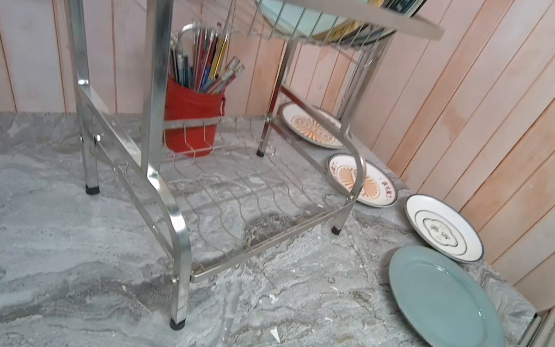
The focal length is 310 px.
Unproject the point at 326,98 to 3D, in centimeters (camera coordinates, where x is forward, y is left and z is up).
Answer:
(95.7, -15.3, 20.5)

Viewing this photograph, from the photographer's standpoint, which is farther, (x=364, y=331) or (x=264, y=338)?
(x=364, y=331)

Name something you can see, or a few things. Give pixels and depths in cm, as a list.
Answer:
- red utensil cup (191,104): 54.8 cm
- grey-blue plate (447,306): 48.1 cm
- dark-emblem plate (444,228): 67.5 cm

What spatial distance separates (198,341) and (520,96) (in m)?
0.767

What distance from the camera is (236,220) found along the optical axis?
50.7 centimetres

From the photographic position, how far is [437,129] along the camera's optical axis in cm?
79.7

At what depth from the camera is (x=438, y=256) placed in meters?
0.562

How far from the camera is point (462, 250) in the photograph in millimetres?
628

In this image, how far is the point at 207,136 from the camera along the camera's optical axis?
598 millimetres

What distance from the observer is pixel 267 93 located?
0.834m

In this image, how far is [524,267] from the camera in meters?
0.641

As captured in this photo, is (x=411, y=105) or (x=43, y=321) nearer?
(x=43, y=321)

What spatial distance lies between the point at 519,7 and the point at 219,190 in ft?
2.327

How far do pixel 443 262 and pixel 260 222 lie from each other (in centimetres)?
36.4

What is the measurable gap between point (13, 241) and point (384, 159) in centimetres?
83.6

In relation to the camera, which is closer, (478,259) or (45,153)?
(45,153)

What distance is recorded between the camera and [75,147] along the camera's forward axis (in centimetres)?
53.0

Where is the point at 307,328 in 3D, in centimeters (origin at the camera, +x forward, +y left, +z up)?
(39.0, -4.0, -19.4)
